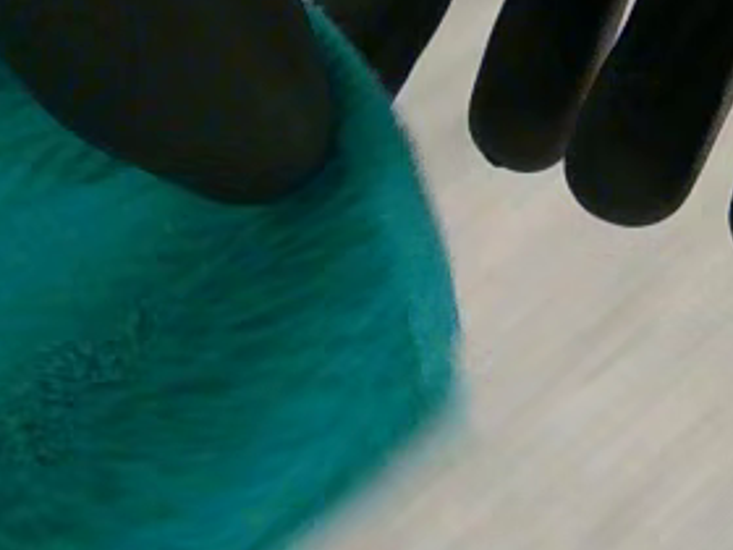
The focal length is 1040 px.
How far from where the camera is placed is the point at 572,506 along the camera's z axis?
504 millimetres

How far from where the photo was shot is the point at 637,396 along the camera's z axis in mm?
501

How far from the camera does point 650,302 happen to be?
502 millimetres

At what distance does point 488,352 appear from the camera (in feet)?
1.702

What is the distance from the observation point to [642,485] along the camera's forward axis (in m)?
0.497

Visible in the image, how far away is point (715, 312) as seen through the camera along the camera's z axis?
19.49 inches

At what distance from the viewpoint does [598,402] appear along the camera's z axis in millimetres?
505
